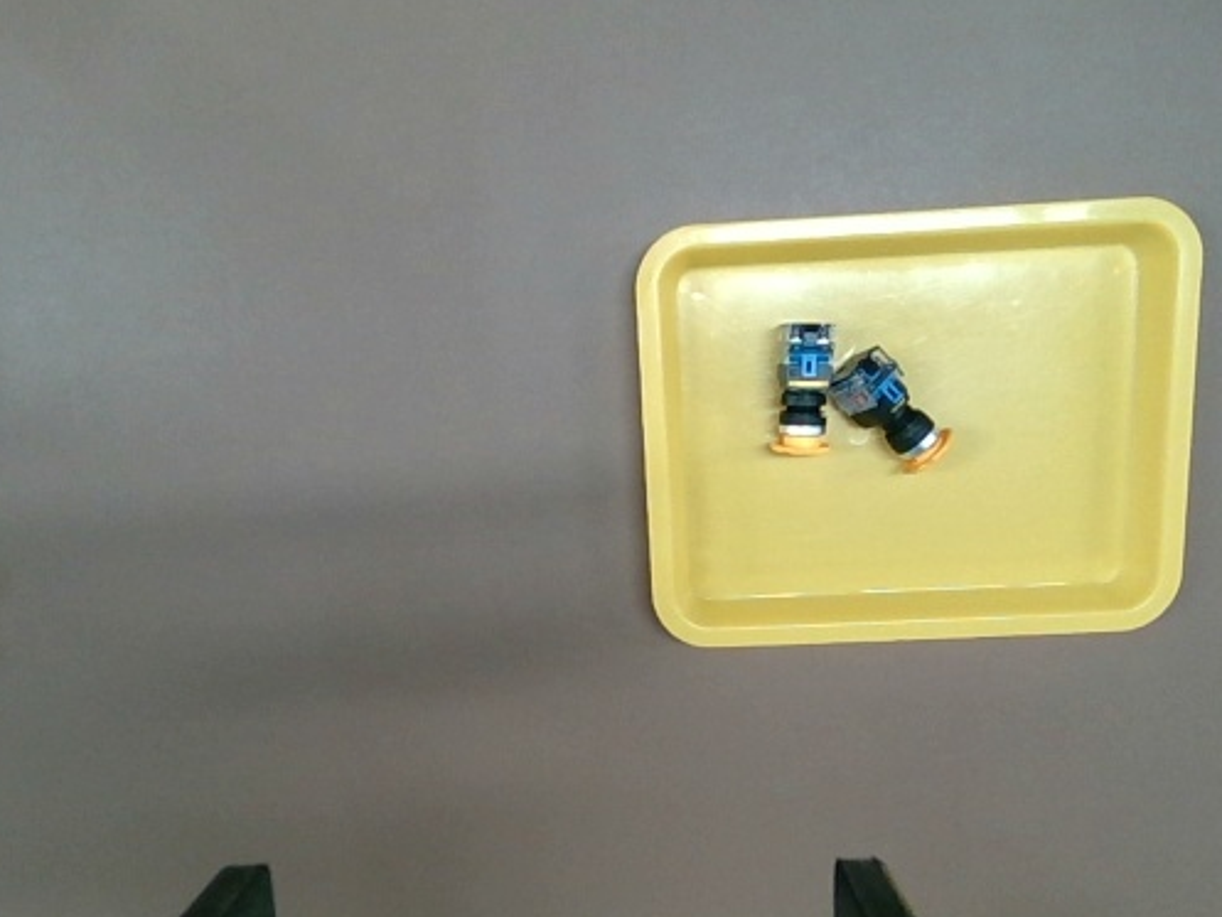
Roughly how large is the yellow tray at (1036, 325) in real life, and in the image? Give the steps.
Real size ≈ 33.3 cm
Edges: (646, 435), (1191, 411)
Size in the image = √((1191 − 646)² + (435 − 411)²) = 546 px
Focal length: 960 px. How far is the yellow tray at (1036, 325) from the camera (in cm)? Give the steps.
Distance from the camera = focal length × real size ÷ size in the image = 960 × 33.3 ÷ 546 = 58.5 cm
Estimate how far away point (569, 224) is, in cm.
59.5
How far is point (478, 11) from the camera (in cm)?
57.2
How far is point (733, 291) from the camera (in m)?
0.598
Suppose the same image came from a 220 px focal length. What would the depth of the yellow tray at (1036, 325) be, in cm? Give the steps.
Distance from the camera = focal length × real size ÷ size in the image = 220 × 33.3 ÷ 546 = 13.4 cm
